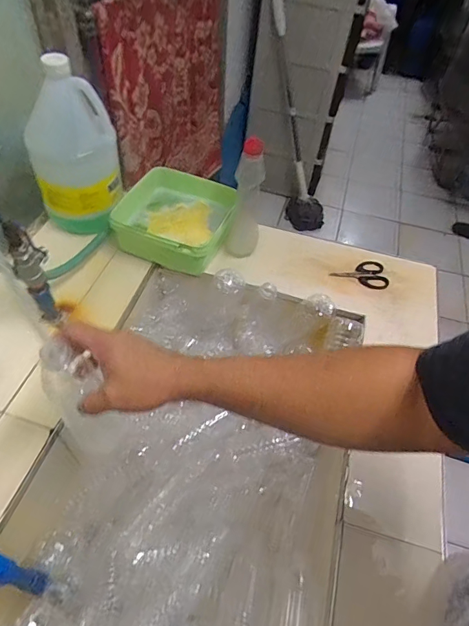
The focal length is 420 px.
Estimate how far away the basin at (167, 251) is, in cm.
80.6
